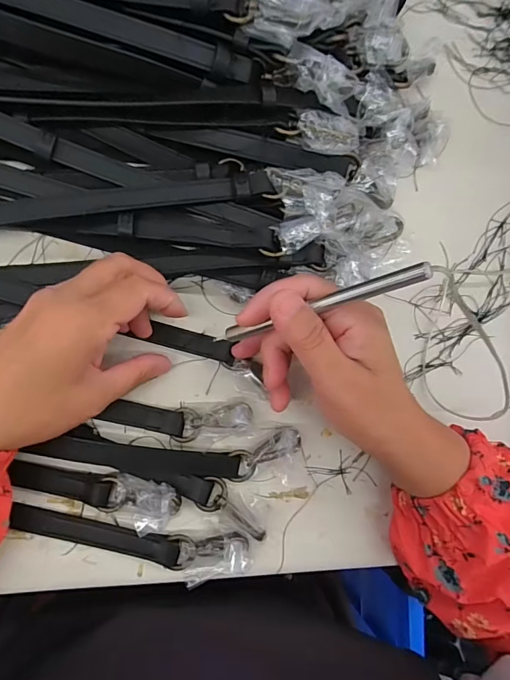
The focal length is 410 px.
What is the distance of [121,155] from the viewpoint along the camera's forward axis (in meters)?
0.29

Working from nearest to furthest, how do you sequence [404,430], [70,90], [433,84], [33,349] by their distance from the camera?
[33,349], [404,430], [70,90], [433,84]

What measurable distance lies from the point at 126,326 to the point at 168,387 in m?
0.05

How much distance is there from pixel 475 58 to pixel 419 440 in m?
0.32

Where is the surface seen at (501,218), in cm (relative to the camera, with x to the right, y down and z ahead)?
(19.8, -9.7, 33.2)

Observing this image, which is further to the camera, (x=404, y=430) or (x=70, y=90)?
(x=70, y=90)

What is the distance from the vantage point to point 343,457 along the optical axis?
1.005 ft

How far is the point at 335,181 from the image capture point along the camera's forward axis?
0.913 ft

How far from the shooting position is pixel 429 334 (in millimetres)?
320

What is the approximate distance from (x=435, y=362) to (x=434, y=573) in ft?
0.48

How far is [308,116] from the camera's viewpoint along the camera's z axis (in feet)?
0.89

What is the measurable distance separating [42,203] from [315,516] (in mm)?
279

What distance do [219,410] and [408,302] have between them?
6.59 inches

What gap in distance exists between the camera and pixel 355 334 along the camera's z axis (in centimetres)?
22.4

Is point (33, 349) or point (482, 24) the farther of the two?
point (482, 24)

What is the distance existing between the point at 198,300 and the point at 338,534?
0.650ft

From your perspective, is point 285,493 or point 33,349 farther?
point 285,493

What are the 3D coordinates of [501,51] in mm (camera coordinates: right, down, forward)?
(199, -233, 335)

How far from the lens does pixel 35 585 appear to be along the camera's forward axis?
0.855 feet

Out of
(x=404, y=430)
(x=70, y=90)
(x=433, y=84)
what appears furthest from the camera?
(x=433, y=84)

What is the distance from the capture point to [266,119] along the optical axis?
0.28m

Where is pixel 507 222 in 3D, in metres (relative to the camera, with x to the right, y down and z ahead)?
(0.202, -0.094, 0.331)

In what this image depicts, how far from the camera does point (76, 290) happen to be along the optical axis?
22.5 centimetres
